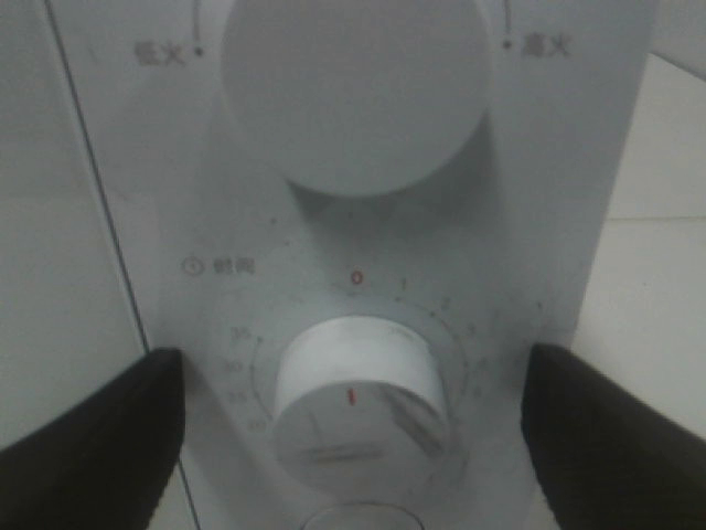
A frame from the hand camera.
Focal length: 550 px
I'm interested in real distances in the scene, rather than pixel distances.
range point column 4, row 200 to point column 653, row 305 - 324 millimeters
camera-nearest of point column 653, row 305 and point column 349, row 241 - point column 349, row 241
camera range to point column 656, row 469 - 74 millimeters
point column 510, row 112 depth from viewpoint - 92 millimeters
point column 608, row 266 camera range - 352 millimeters
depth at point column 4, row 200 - 101 millimeters
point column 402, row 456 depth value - 113 millimeters
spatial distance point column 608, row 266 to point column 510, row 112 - 295 millimeters
